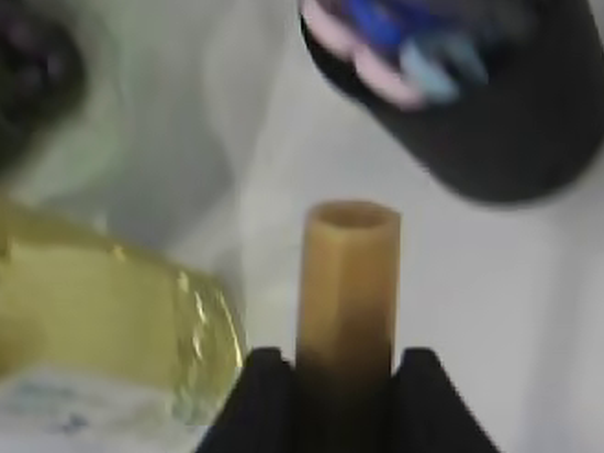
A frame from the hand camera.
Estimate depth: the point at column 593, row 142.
Roughly 12.4 inches from the viewpoint.
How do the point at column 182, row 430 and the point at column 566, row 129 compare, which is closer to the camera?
Closer: the point at column 566, row 129
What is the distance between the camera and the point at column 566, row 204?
Roughly 12.8 inches.
